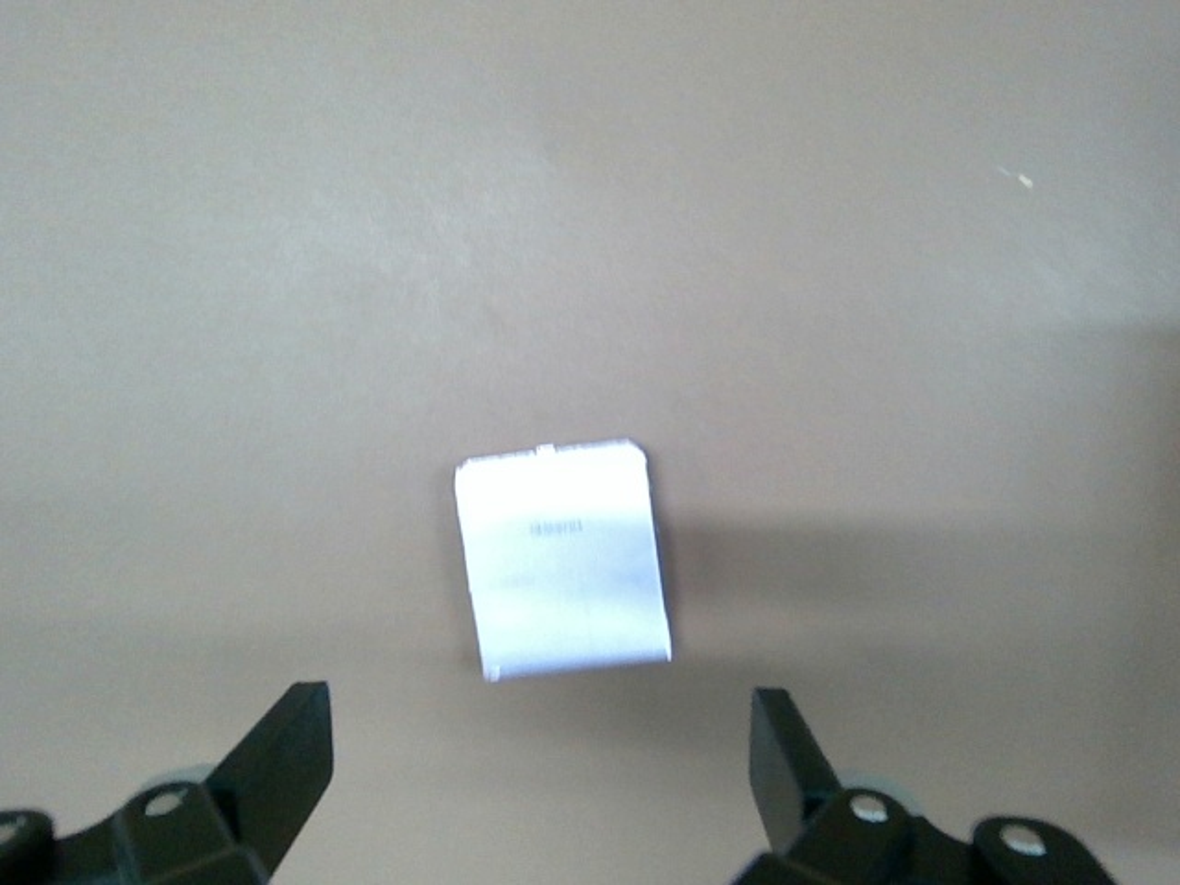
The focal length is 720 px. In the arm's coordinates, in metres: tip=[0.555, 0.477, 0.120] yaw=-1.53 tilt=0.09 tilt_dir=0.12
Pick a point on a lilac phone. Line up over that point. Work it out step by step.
Lilac phone: pixel (561, 559)
Going straight down, the gripper lands at: (566, 593)
Gap right in the picture ≈ -0.001 m
Gap up in the picture ≈ 0.013 m
Picture right, in the arm's axes = (cos(yaw), sin(yaw)) = (cos(-1.53), sin(-1.53)) = (0.041, -0.999)
Picture up, in the arm's axes = (-sin(yaw), cos(yaw)) = (0.999, 0.041)
Move = gap right * picture right + gap up * picture up = -0.001 * (0.041, -0.999) + 0.013 * (0.999, 0.041) = (0.013, 0.002) m
Target = tip + move = (0.555, 0.477) + (0.013, 0.002) = (0.568, 0.479) m
Length of the move = sqrt(0.013^2 + 0.002^2) = 0.013 m
Lined up before the move (within 0.02 m)? 0.013 < 0.02, so yes
